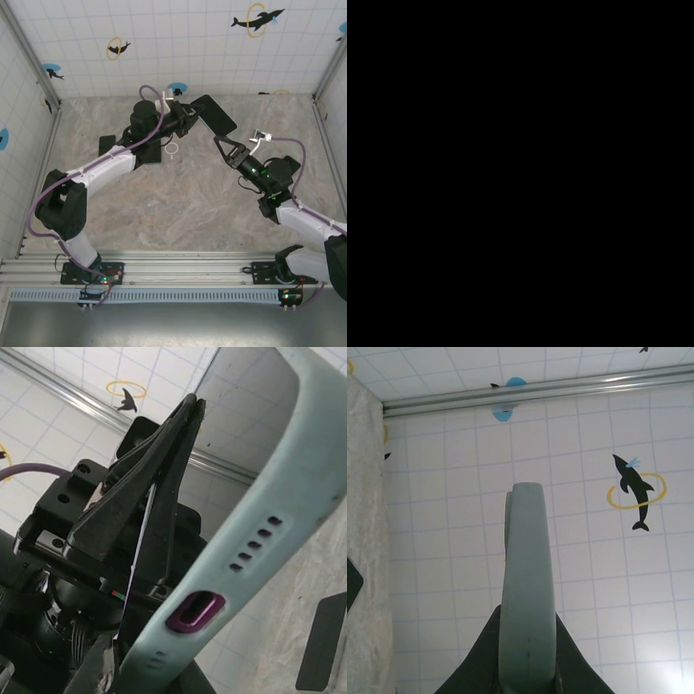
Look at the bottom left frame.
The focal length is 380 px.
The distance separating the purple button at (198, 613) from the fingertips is 3.6 centimeters.
